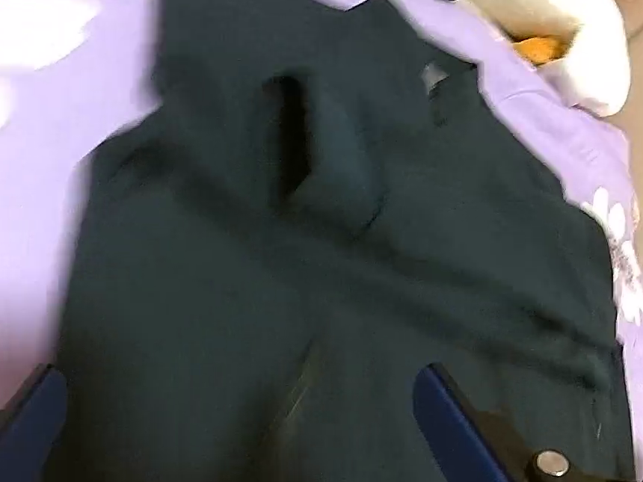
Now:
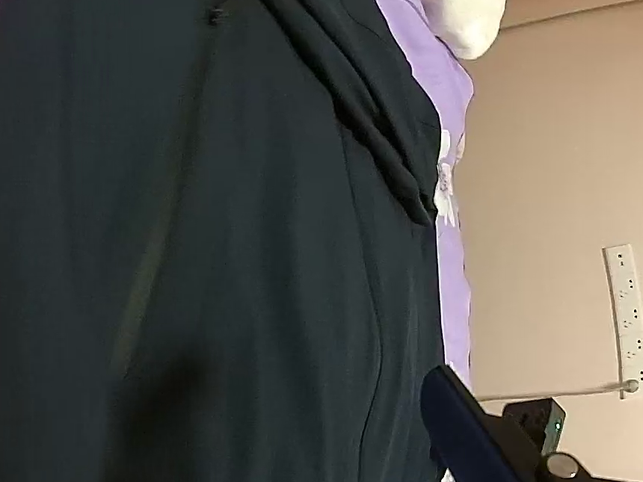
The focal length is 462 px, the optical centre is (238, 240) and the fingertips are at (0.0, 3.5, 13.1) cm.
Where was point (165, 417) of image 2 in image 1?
out of view
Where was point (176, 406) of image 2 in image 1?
out of view
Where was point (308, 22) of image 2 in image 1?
[422, 291]
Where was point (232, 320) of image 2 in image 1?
out of view
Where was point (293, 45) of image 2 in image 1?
[409, 322]
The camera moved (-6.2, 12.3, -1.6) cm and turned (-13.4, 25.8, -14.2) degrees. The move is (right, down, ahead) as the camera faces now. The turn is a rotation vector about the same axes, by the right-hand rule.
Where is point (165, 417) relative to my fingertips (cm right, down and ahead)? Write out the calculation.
Same point in image 1: out of view, so can't triangulate
Estimated depth ≈ 13.2 cm
Right of the camera ≈ -2.2 cm
Down from the camera ≈ 5.4 cm
From the fingertips = (right, down, depth) - fingertips = (-2.2, 5.4, 13.2) - (0.0, 3.5, 13.1) = (-2.2, 1.9, 0.1) cm
Between the fingers? no
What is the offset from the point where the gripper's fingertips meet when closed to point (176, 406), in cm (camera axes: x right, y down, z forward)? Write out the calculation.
Same point in image 1: out of view, so can't triangulate
Estimated depth ≈ 13.7 cm
Right of the camera ≈ -2.0 cm
Down from the camera ≈ 5.2 cm
From the fingertips = (right, down, depth) - fingertips = (-2.0, 5.2, 13.7) - (0.0, 3.5, 13.1) = (-2.0, 1.7, 0.6) cm
Between the fingers? no
